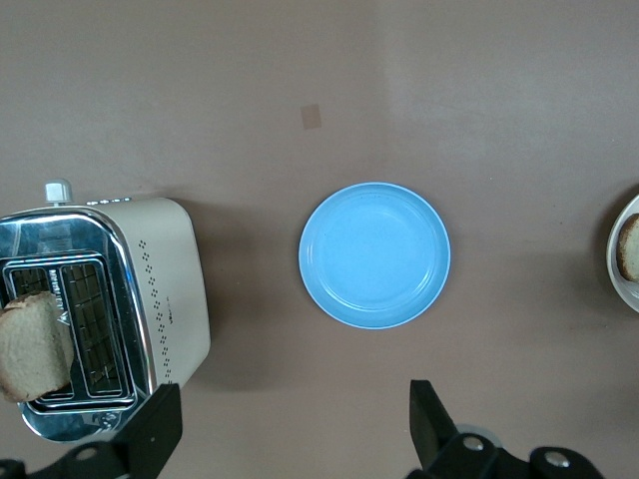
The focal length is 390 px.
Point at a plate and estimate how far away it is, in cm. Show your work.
Pixel: (373, 244)
Edges: (299, 255), (449, 255)
Apparent size = 449 − 299 = 150 px
Real size ≈ 20.0 cm
Distance = focal length × real size / apparent size = 390 × 20.0 / 150 = 52.0 cm
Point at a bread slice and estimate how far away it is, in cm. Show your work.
Pixel: (36, 346)
Edges: (36, 294), (36, 397)
Apparent size = 397 − 294 = 103 px
Real size ≈ 10.1 cm
Distance = focal length × real size / apparent size = 390 × 10.1 / 103 = 38.2 cm
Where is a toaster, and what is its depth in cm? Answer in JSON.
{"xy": [116, 259], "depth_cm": 36.7}
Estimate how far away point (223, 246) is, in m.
0.55
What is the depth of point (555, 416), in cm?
55.8
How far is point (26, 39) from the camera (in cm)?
51.2
